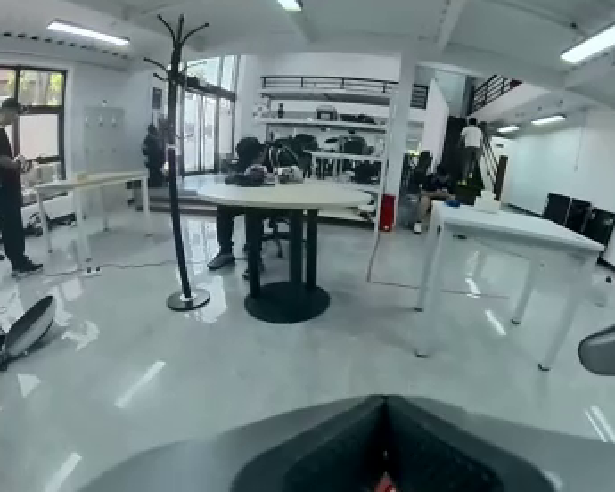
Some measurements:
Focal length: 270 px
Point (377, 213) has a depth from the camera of 338.9 cm.
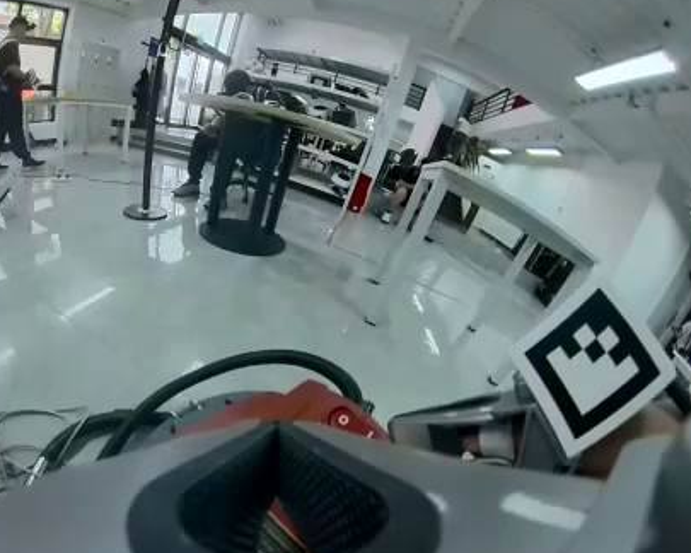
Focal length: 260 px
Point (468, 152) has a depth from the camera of 582.6 cm.
